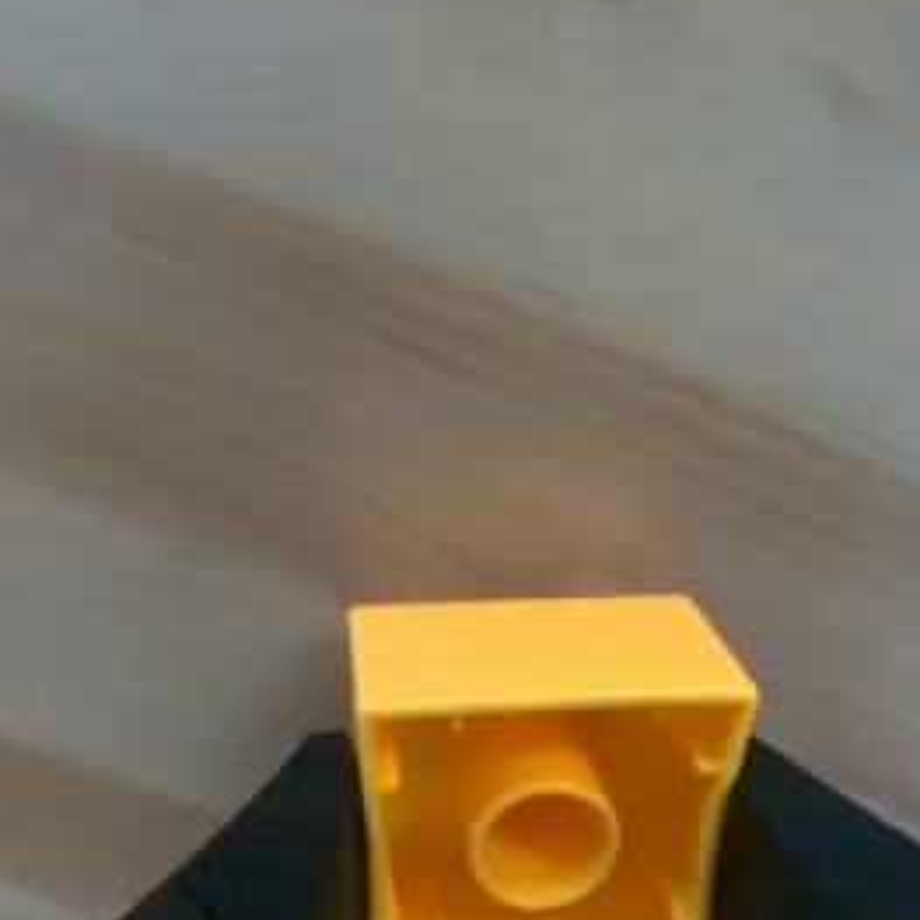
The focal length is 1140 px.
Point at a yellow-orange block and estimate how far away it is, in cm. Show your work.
Pixel: (550, 711)
Opposite edges: (369, 814), (725, 797)
Apparent size = √((725 − 369)² + (814 − 797)²) = 356 px
Real size ≈ 2.9 cm
Depth = focal length × real size / apparent size = 1140 × 2.9 / 356 = 9.3 cm
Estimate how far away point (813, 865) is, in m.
0.075
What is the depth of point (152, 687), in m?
0.113
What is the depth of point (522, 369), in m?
0.103
